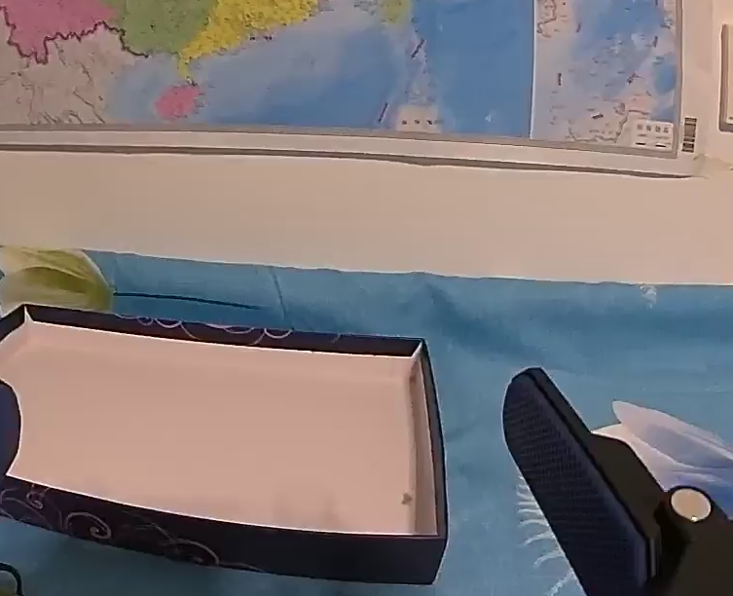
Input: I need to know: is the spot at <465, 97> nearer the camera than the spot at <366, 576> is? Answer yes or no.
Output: no
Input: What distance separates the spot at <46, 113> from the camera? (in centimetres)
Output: About 44.0 cm.
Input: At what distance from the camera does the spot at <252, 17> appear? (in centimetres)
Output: Estimated at 41.0 cm.
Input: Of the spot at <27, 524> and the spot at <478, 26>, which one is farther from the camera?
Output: It would be the spot at <478, 26>.
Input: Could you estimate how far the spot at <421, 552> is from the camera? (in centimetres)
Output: Around 23.5 cm.
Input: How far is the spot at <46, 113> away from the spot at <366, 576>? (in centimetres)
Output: My estimate is 43.9 cm.
